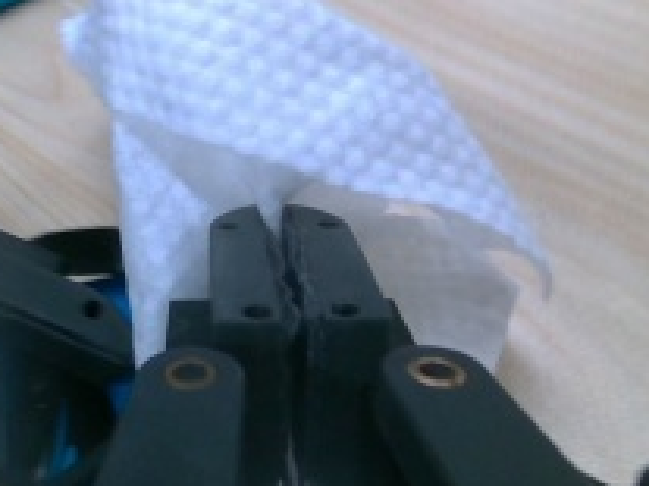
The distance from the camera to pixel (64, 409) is eleven centimetres.
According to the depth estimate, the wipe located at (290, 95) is nine centimetres from the camera.
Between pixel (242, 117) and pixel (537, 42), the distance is eleven centimetres.
